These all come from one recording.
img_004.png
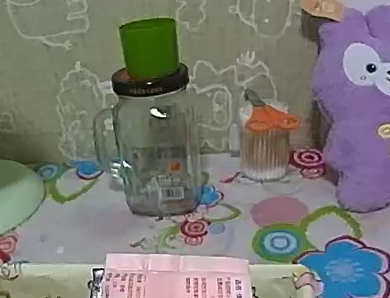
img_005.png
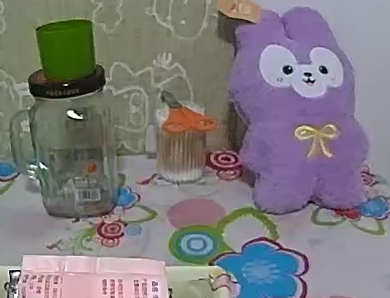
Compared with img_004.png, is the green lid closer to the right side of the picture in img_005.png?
no
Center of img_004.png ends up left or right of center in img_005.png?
left
